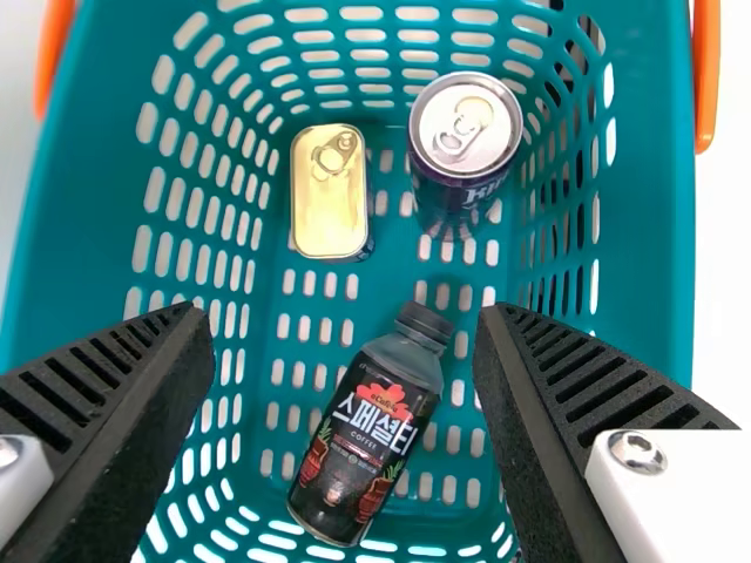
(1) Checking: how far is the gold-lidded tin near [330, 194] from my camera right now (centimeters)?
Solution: 33.3 centimeters
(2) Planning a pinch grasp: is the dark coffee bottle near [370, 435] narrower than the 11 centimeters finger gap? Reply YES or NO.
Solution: YES
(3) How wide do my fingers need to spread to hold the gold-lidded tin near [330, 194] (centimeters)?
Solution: 5.6 centimeters
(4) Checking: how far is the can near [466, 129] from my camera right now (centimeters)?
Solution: 22.4 centimeters
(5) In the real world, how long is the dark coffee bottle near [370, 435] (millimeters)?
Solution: 164 millimeters
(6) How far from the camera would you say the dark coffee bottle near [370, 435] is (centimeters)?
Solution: 29.1 centimeters
